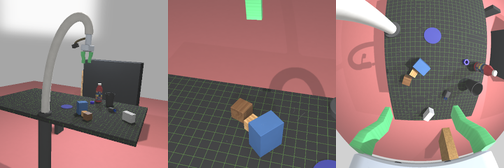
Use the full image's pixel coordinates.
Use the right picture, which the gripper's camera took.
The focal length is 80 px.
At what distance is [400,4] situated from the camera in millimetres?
315

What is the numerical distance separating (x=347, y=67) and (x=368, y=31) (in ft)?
2.895

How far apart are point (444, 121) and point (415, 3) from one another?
2.047 metres

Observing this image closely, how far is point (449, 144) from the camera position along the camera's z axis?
1.378 m

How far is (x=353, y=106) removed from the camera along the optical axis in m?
1.667

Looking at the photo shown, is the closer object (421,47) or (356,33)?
(421,47)

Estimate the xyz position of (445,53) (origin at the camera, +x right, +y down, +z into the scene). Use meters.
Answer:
(0.137, -0.166, 0.421)

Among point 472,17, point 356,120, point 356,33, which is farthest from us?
point 356,120

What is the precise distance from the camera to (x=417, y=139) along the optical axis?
6.711 ft

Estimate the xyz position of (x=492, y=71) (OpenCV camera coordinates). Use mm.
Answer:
(351, -61, 303)

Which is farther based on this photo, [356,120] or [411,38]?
[356,120]

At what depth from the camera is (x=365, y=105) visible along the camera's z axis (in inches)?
64.20

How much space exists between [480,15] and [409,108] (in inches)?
31.30

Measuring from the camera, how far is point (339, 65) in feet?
4.192

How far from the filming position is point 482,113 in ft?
5.698

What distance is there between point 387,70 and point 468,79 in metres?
0.494

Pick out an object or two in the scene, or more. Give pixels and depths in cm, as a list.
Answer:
- coaster (432, 35): 38.4 cm
- cube (413, 73): 42.9 cm
- nut (466, 63): 43.0 cm
- charger (447, 94): 48.0 cm
- cup (476, 88): 44.5 cm
- box (421, 66): 36.6 cm

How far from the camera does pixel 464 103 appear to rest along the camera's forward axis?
1.773 feet
